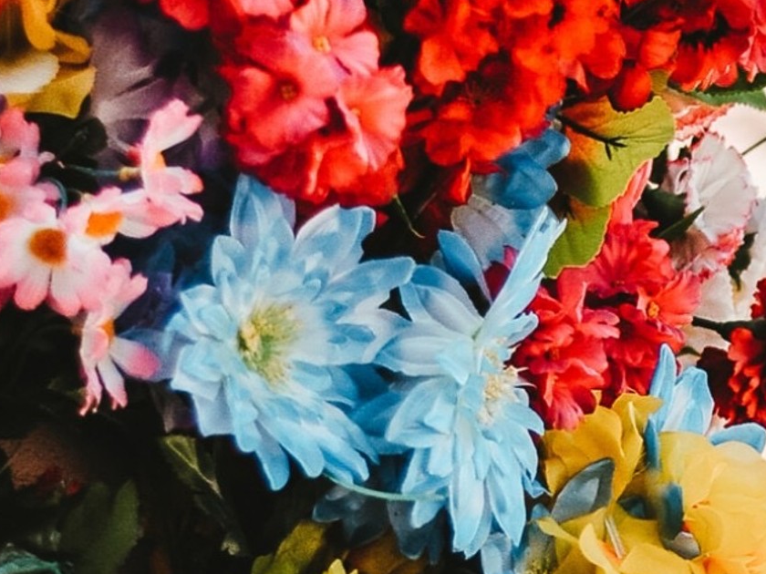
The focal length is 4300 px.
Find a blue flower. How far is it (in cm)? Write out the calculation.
Position in the image: (463, 396)
Opposite edges: (463, 238), (463, 554)
Size in the image = 554 - 238 = 316 px
Actual size ≈ 8.9 cm
Depth = focal length · actual size / size in the image = 4300 · 8.9 / 316 = 121.1 cm
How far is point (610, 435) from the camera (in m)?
1.288
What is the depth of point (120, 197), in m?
1.139
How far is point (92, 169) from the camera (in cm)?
116.8
